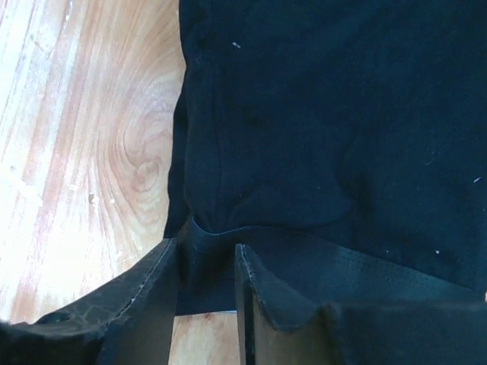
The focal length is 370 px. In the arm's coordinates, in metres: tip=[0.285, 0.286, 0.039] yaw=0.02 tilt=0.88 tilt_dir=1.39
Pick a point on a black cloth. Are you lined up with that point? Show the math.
Black cloth: pixel (352, 116)
Going straight down, the gripper lands at: (204, 250)
Error right in the picture ≈ 0.072 m
Error up in the picture ≈ 0.059 m
Picture right, in the arm's axes = (cos(yaw), sin(yaw)) = (cos(0.02), sin(0.02)) = (1.000, 0.020)
Picture up, in the arm's axes = (-sin(yaw), cos(yaw)) = (-0.020, 1.000)
Move = error right * picture right + error up * picture up = 0.072 * (1.000, 0.020) + 0.059 * (-0.020, 1.000) = (0.071, 0.060) m
Target = tip + move = (0.285, 0.286) + (0.071, 0.060) = (0.356, 0.346) m
Length of the move = sqrt(0.071^2 + 0.060^2) = 0.093 m
Lined up (within 0.02 m)? 0.093 >= 0.02, so no
